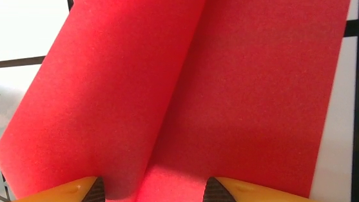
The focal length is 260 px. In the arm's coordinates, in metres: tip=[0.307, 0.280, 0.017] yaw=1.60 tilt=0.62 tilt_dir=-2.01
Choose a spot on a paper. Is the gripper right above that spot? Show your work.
Paper: at (159, 53)
Going straight down, the gripper lands at: (166, 180)
Error right in the image: about 0.002 m
Error up in the image: about 0.049 m
Image right, in the arm's axes = (cos(yaw), sin(yaw)) = (cos(1.60), sin(1.60)) = (-0.029, 1.000)
Image up, in the arm's axes = (-sin(yaw), cos(yaw)) = (-1.000, -0.029)
Move = error right * image right + error up * image up = 0.002 * (-0.029, 1.000) + 0.049 * (-1.000, -0.029) = (-0.049, 0.001) m
Goal = tip + move = (0.307, 0.280) + (-0.049, 0.001) = (0.258, 0.281) m
Length of the move = sqrt((-0.049)^2 + 0.001^2) = 0.049 m
Lined up (within 0.02 m)? 0.049 >= 0.02, so no
